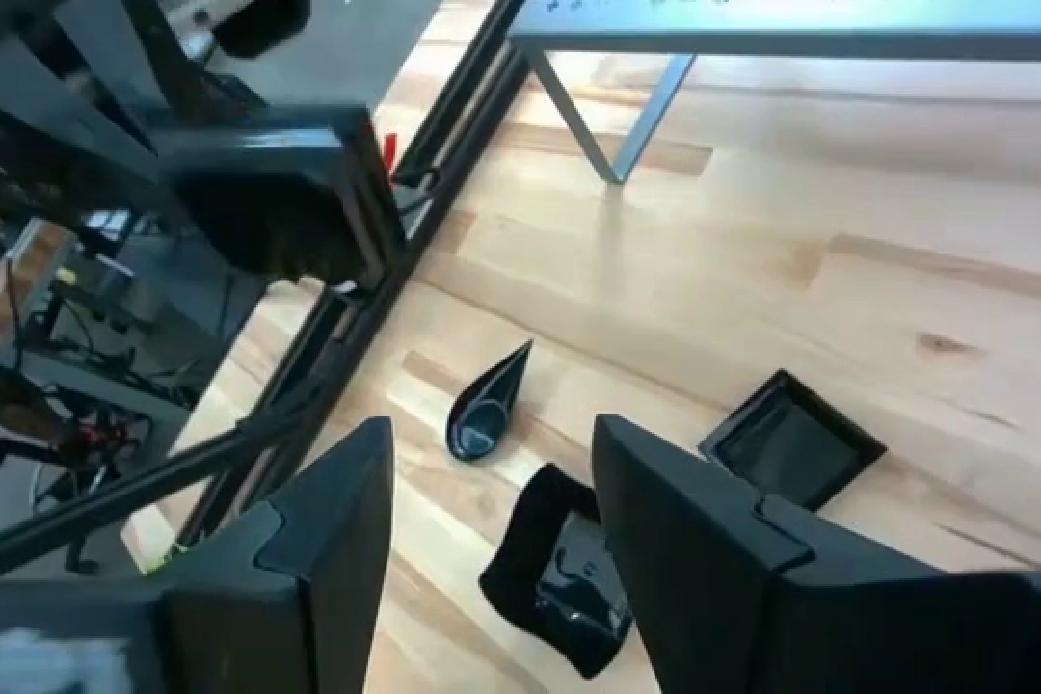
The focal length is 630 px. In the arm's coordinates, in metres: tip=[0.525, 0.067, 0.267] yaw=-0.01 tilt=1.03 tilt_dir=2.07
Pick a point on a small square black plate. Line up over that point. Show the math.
Small square black plate: at (787, 442)
Going straight down, the gripper lands at: (823, 589)
Offset right in the picture: about 0.001 m
Offset up in the picture: about 0.071 m
Picture right, in the arm's axes = (cos(yaw), sin(yaw)) = (cos(-0.01), sin(-0.01)) = (1.000, -0.010)
Picture up, in the arm's axes = (-sin(yaw), cos(yaw)) = (0.010, 1.000)
Move = offset right * picture right + offset up * picture up = 0.001 * (1.000, -0.010) + 0.071 * (0.010, 1.000) = (0.002, 0.071) m
Target = tip + move = (0.525, 0.067) + (0.002, 0.071) = (0.527, 0.138) m
Distance to move = sqrt(0.002^2 + 0.071^2) = 0.071 m
Lined up already (within 0.02 m)? 0.071 >= 0.02, so no
